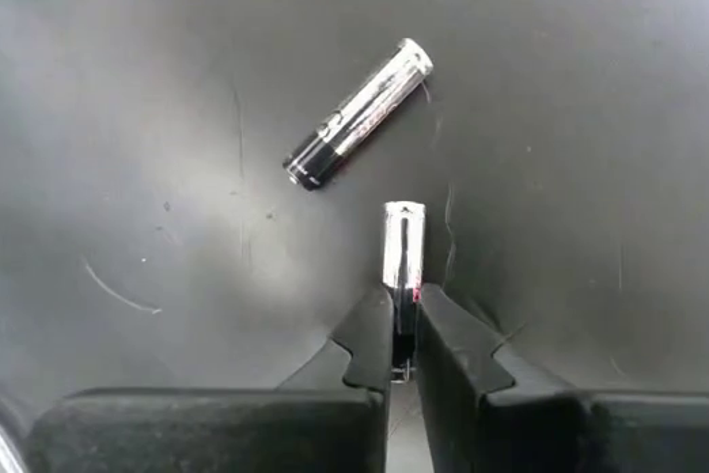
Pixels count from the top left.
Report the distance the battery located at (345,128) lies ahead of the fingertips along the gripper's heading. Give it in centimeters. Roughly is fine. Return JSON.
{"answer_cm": 1}
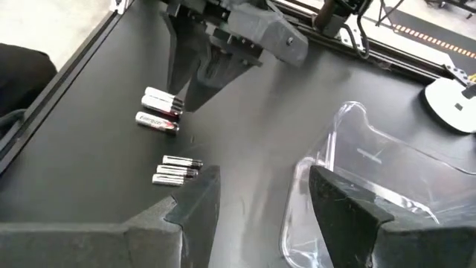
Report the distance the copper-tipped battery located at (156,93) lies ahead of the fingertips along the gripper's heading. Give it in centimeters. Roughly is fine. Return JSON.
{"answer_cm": 21}
